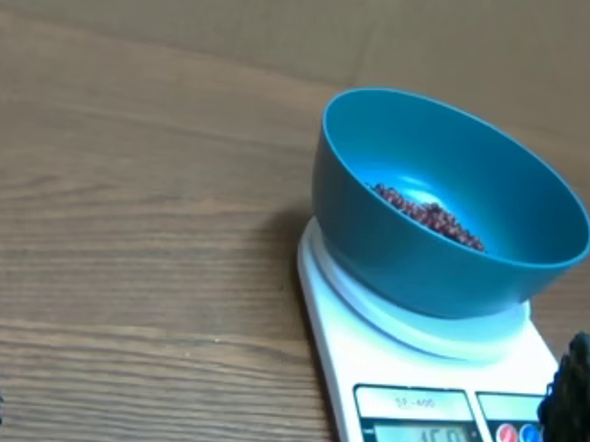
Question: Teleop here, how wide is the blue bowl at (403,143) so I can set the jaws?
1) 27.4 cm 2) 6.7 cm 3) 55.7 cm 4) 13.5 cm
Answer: 4

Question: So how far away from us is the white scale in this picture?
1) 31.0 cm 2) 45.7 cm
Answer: 1

